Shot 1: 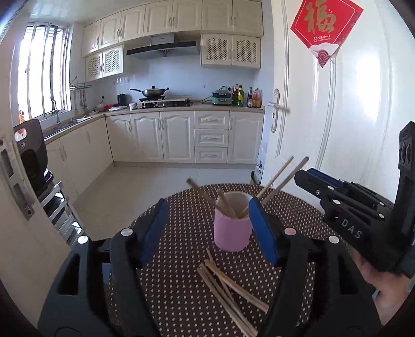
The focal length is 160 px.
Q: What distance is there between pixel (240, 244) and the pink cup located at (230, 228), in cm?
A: 6.2 cm
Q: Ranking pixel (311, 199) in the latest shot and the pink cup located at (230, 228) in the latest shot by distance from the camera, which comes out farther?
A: Pixel (311, 199) in the latest shot
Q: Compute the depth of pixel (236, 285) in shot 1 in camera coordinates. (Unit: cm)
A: 21.8 cm
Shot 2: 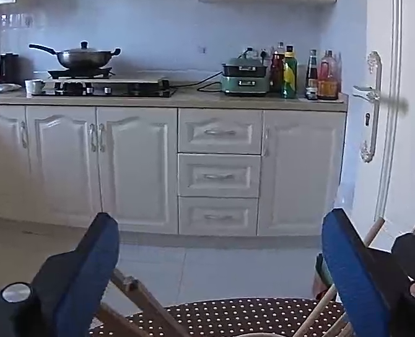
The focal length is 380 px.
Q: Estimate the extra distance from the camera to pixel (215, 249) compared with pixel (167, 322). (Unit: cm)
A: 177.0 cm
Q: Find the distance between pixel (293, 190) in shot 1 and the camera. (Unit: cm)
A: 66.6 cm
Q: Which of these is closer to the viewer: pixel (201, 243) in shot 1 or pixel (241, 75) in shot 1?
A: Pixel (201, 243) in shot 1
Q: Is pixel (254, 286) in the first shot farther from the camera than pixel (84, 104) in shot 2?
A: No
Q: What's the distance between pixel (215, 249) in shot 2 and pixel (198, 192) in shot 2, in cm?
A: 31.0 cm
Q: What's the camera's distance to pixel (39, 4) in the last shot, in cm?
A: 209.2 cm
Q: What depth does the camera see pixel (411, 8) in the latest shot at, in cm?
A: 60.7 cm
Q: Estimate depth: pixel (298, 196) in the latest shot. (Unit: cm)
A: 186.3 cm
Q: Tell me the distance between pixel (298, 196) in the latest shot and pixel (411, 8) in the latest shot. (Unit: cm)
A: 133.0 cm
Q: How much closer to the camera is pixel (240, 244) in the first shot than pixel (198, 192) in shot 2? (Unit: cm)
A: 158.6 cm
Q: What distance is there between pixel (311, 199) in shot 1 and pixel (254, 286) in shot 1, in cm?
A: 45.9 cm
